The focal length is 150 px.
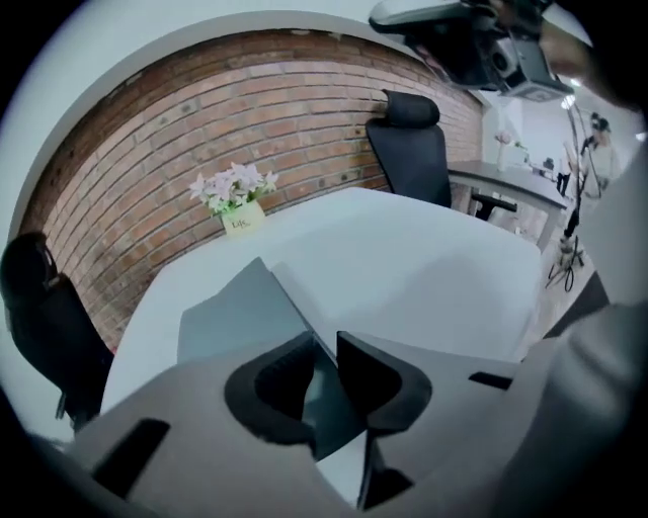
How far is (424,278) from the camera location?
0.529ft

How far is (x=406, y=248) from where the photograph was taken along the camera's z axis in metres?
0.211

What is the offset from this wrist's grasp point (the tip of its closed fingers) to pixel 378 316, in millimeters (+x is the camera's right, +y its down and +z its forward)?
(45, 3, 33)

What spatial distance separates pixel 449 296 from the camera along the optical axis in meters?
0.134

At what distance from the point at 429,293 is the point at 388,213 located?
218mm

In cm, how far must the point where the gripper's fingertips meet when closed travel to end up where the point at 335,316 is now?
4.6

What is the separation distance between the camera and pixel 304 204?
0.510 metres

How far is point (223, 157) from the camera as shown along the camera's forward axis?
0.395 m

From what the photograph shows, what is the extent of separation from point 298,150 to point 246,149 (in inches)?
7.21

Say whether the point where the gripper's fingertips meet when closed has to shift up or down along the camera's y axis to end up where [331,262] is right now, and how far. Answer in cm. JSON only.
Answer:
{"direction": "up", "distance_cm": 4.9}

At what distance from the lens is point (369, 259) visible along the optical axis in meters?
0.213

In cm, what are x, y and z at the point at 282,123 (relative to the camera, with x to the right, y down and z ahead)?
(-14.6, -47.4, 42.0)

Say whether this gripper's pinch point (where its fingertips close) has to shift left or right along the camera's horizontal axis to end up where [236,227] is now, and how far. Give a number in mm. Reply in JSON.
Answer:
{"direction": "left", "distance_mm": 258}

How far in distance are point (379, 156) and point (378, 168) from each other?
0.160m

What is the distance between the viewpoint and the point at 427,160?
566 millimetres

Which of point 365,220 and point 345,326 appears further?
point 365,220

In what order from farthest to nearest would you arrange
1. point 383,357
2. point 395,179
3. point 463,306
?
1. point 395,179
2. point 463,306
3. point 383,357

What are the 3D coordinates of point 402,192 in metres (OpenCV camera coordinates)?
(0.332, -0.287, 0.584)

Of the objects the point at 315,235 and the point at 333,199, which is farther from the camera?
the point at 333,199

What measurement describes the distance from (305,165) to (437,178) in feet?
2.117

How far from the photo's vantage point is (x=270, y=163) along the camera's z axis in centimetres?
47.3

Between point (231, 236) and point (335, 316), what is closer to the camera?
point (335, 316)

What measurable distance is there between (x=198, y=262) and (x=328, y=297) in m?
0.388

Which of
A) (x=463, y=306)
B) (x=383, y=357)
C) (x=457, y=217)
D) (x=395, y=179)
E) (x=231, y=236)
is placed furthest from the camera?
(x=395, y=179)

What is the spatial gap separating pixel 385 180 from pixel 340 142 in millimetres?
312

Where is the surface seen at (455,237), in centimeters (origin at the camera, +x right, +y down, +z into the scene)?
(20.9, -3.6, 20.1)

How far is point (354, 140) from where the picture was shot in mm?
548
